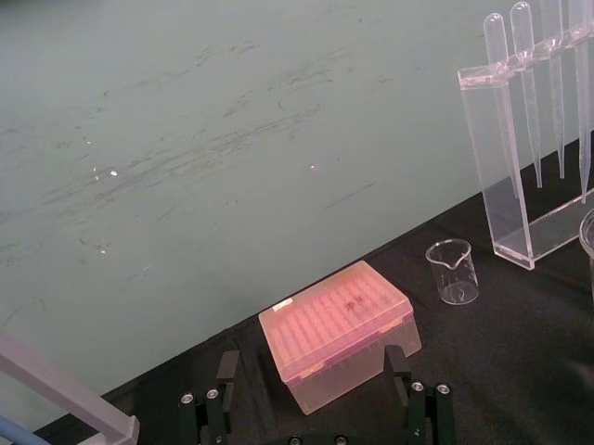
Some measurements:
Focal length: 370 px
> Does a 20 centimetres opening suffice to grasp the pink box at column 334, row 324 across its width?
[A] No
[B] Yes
[B] Yes
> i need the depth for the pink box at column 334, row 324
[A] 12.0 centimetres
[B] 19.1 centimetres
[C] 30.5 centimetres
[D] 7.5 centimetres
[C] 30.5 centimetres
